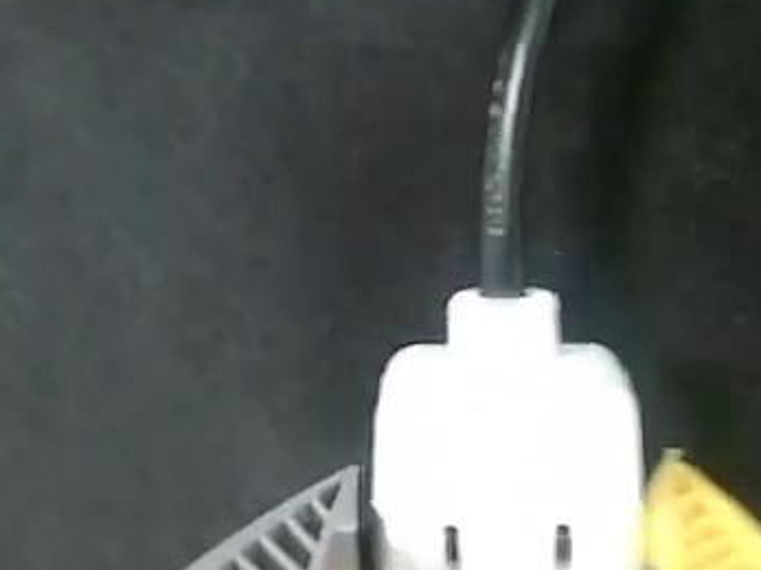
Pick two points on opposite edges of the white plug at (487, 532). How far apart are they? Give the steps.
Physical span ≈ 2.8 cm
Edge pixels: (380, 532), (639, 532)
Span in the image = 639 − 380 = 259 px
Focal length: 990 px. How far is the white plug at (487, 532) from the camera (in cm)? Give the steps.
Depth = focal length × physical span ÷ span in the image = 990 × 2.8 ÷ 259 = 10.7 cm
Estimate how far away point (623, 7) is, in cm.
12.0
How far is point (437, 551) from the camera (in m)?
0.11
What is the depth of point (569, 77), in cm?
12.1
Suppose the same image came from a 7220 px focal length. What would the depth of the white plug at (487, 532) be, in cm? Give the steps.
Depth = focal length × physical span ÷ span in the image = 7220 × 2.8 ÷ 259 = 78.1 cm
